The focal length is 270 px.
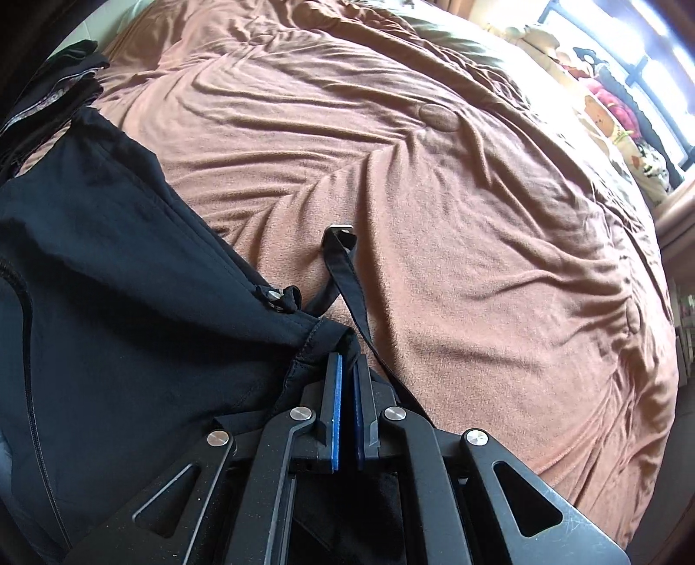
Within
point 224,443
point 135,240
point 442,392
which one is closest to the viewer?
point 224,443

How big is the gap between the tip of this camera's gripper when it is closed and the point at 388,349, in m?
0.056

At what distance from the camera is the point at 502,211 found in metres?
0.234

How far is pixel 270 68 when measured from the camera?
0.274 m

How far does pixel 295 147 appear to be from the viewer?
22.9 centimetres

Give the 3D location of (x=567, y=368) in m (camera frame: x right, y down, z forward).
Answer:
(0.199, 0.062, 0.185)

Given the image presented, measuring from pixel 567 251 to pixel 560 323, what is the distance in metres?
0.087

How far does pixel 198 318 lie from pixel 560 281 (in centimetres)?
29.9

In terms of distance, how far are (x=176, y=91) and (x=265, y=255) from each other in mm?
308

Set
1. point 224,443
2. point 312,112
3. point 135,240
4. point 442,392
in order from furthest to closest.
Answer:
1. point 312,112
2. point 442,392
3. point 135,240
4. point 224,443

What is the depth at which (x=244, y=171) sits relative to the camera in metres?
0.215

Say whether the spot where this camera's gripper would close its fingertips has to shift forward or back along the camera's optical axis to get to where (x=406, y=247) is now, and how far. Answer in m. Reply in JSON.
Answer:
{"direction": "forward", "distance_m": 0.073}

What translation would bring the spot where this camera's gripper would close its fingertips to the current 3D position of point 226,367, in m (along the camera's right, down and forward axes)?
(-0.067, 0.000, 0.011)

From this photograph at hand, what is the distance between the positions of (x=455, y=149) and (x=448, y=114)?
0.068 metres

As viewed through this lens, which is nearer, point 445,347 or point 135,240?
point 135,240

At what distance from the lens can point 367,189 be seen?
218mm

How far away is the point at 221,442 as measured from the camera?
0.212 ft

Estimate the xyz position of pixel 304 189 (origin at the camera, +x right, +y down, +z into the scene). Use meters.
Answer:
(-0.034, -0.091, 0.215)

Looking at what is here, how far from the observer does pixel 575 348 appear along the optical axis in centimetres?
19.4

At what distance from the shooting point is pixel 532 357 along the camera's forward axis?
0.184 metres

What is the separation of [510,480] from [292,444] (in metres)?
0.060

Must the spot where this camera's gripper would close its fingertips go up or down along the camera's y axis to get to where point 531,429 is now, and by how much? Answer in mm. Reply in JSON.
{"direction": "down", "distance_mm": 67}

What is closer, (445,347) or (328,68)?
(445,347)

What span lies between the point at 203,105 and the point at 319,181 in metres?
0.192

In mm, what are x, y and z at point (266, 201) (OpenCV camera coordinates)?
(-64, -80, 209)

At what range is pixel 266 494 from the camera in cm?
4.8

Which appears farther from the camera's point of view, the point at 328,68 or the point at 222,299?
the point at 328,68
